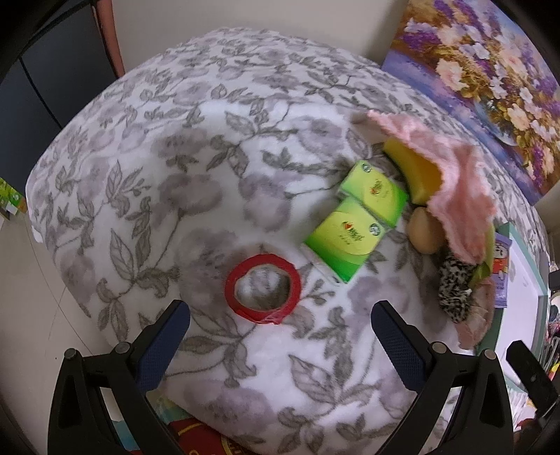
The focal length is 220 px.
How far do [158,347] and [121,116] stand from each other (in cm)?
36.0

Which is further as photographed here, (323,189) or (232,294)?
(323,189)

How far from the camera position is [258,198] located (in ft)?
0.651

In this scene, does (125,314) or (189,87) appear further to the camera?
(189,87)

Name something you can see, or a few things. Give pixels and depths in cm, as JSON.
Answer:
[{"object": "red tape roll", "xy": [263, 291], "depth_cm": 17.2}, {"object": "yellow sponge", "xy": [419, 175], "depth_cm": 18.7}]

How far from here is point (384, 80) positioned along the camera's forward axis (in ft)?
1.049

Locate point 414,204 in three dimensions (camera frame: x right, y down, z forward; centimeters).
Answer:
(15.8, -4.3, 21.4)

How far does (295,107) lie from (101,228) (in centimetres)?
27.8

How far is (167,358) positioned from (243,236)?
12.5cm

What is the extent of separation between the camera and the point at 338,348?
0.524ft

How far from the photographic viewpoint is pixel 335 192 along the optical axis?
20.8 cm

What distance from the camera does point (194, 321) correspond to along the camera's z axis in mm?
158

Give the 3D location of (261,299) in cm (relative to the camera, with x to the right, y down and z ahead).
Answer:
(-1.4, 4.8, 16.9)

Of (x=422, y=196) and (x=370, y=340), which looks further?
(x=422, y=196)

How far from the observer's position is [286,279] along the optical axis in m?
0.176

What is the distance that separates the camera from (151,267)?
0.554 ft

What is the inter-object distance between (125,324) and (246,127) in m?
0.248

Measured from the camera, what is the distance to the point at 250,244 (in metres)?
0.184
